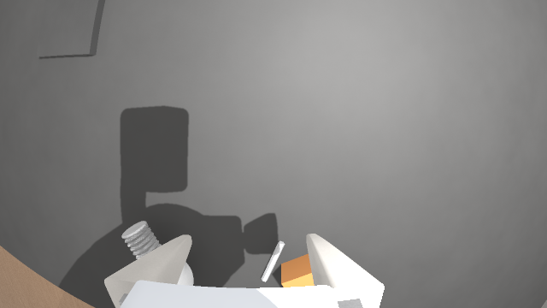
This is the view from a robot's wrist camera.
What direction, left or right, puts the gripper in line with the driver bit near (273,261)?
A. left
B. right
B
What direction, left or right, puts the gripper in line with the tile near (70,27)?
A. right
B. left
B
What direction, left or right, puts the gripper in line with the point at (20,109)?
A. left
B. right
A
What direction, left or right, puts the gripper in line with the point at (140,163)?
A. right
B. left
B
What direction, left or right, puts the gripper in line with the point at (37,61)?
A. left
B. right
A
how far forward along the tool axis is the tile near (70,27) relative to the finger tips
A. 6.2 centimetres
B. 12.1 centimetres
A
